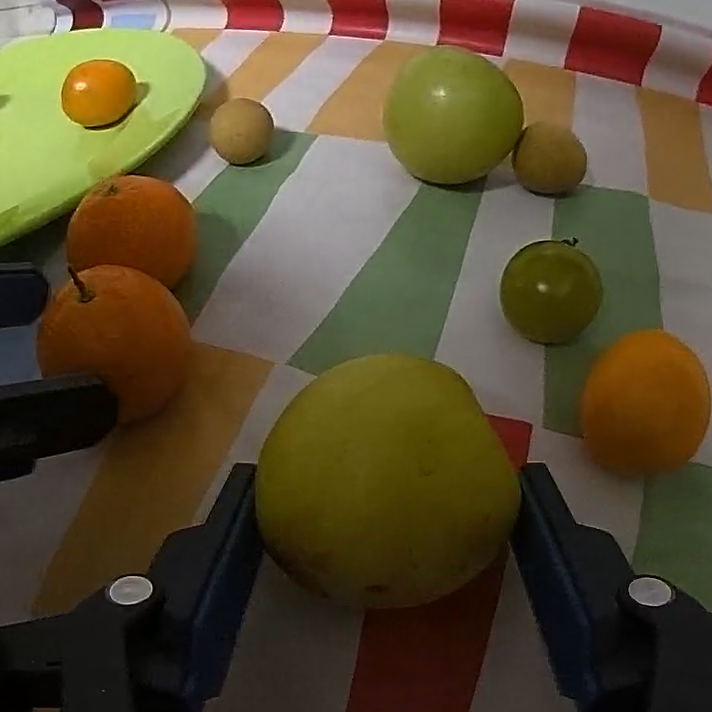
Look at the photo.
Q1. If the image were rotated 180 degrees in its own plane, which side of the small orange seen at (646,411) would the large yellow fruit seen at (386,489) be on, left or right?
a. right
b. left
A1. a. right

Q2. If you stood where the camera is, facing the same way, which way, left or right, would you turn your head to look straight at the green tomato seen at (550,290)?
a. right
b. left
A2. a. right

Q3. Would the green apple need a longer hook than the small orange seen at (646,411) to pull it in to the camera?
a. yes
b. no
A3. a. yes

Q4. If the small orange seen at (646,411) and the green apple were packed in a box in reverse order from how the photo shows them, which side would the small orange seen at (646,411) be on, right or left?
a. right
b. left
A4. b. left

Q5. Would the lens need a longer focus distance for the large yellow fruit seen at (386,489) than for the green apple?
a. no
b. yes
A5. a. no

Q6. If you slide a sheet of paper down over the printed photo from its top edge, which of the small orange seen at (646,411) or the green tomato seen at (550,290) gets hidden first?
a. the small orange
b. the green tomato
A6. b. the green tomato

